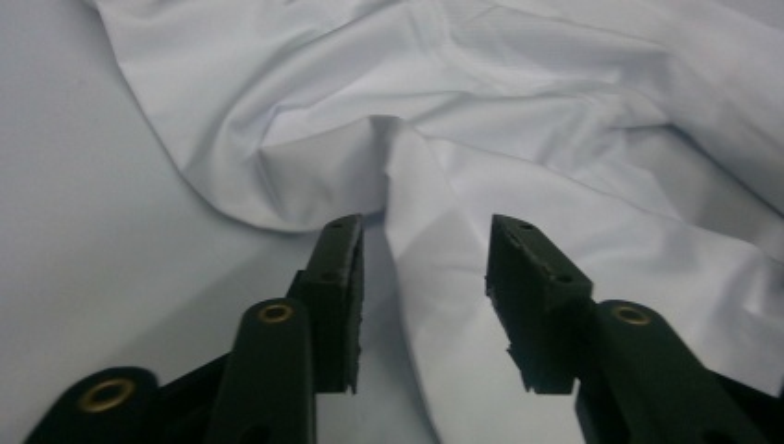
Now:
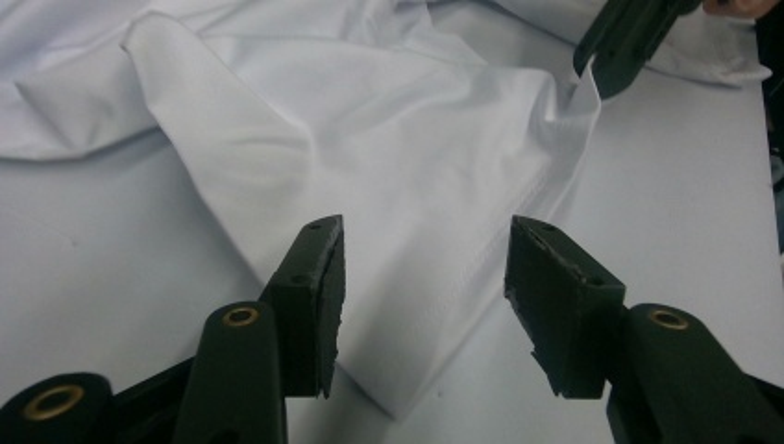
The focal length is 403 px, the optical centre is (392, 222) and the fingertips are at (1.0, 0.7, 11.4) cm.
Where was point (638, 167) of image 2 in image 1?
out of view
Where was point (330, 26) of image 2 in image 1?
[533, 144]
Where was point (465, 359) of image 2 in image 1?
out of view
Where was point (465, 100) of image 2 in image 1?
[649, 256]
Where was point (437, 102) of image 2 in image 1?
[621, 251]
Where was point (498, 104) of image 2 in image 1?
[691, 274]
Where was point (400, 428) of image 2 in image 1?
out of view
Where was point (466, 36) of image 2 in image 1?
[659, 173]
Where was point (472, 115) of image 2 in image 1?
[657, 279]
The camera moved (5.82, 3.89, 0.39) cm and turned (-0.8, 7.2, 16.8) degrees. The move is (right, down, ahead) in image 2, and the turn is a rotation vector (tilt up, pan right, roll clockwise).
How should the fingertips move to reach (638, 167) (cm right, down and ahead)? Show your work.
In image 1: out of view, so can't triangulate
Depth by eye ≈ 20.4 cm
Right of the camera = (x - centre x) · depth / focal length = (638 - 392) · 20.4 / 403 = 12.5 cm
Down from the camera = (y - centre y) · depth / focal length = (167 - 222) · 20.4 / 403 = -2.8 cm
Offset = (right, down, depth) - fingertips = (12.5, -2.8, 20.4) - (1.0, 0.7, 11.4) = (11.5, -3.5, 9.0) cm
Would the fingertips close on that exact spot? no
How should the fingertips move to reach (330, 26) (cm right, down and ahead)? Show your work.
In image 1: (533, 144)
Lens distortion: small
With the camera's turn undone = (533, 144) rotated by (0.8, -7.2, -16.8) degrees = (451, 112)
Shift in x = 451 - 330 = 121 px
Pixels from centre = 451 - 392 = 59 px
Depth = (focal length · move right - pixels from centre · move ahead) / shift = (403 · 5.82 - 59 · 0.39) / 121 = (2345.46 - 23.01) / 121 = 2322.45 / 121 = 19.2 cm
Right of the camera = (x - centre x) · depth / focal length = (330 - 392) · 19.2 / 403 = -3.0 cm
Down from the camera = (y - centre y) · depth / focal length = (26 - 222) · 19.2 / 403 = -9.3 cm
Offset = (right, down, depth) - fingertips = (-3.0, -9.3, 19.2) - (1.0, 0.7, 11.4) = (-4.0, -10.0, 7.8) cm
Would the fingertips close on that exact spot? no
